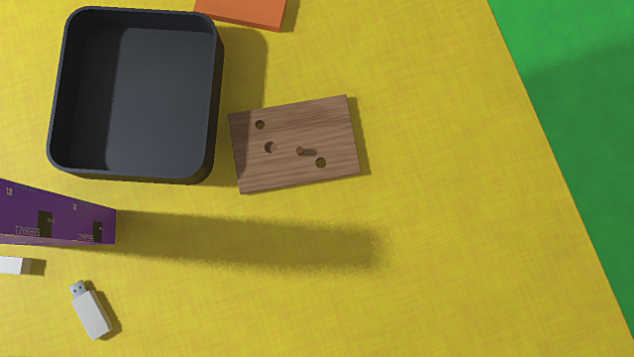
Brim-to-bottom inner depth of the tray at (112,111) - 1.3 inches
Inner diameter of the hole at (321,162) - 0.4 inches
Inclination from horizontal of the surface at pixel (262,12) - 0°
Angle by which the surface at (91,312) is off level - 0°
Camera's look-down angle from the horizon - 81°
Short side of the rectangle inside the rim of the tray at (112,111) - 5.0 inches
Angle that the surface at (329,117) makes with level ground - 0°
